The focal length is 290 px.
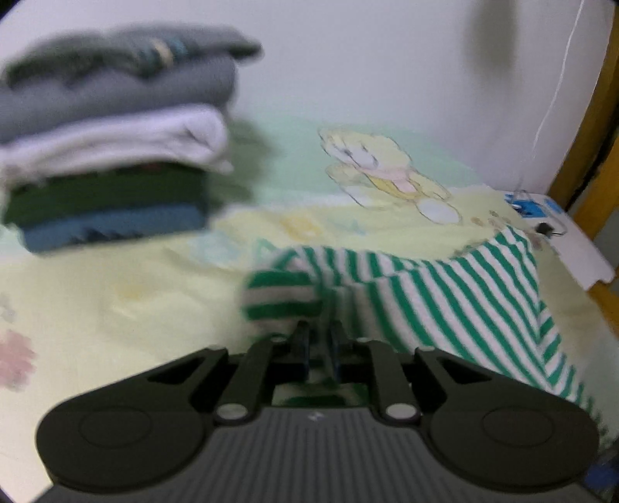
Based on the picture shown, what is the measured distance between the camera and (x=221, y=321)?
0.187m

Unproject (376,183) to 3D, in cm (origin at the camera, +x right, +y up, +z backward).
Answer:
(7.4, 9.8, -36.2)

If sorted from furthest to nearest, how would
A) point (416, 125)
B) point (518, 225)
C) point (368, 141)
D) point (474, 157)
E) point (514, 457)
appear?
point (474, 157), point (416, 125), point (368, 141), point (518, 225), point (514, 457)

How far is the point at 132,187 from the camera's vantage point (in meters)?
0.178

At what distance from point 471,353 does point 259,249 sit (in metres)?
0.184

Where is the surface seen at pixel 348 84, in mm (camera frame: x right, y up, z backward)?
(51, 299, -432)

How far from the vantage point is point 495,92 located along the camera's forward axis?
0.519 metres

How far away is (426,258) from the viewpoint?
0.273 meters

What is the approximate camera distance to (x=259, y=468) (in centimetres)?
4.3

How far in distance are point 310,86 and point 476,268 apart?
38.0 cm

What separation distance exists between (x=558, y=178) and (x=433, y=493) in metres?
1.462

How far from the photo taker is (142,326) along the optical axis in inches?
6.63

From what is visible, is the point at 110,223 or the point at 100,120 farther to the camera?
the point at 110,223

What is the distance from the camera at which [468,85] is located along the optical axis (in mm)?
489

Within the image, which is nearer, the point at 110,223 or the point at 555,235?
the point at 110,223

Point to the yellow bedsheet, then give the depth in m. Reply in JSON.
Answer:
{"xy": [116, 290], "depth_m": 0.181}

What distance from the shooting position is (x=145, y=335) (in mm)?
164

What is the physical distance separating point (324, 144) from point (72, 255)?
1.190 ft
